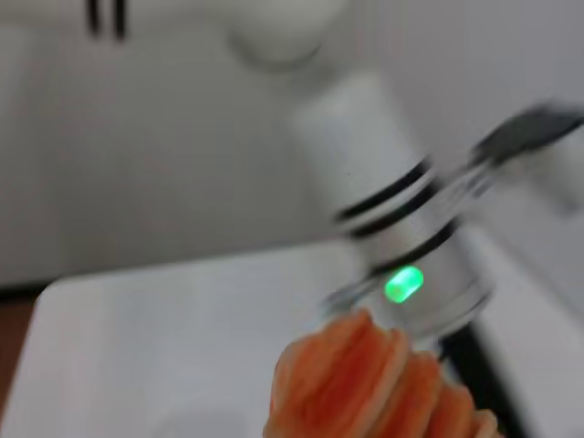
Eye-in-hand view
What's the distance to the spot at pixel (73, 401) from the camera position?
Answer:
~50.5 cm
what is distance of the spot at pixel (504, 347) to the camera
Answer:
~55.7 cm
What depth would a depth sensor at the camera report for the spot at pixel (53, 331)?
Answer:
~58.7 cm
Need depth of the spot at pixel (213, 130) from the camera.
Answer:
~72.4 cm
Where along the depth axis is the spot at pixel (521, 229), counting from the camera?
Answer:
~68.9 cm
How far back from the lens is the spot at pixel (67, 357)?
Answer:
~55.4 cm
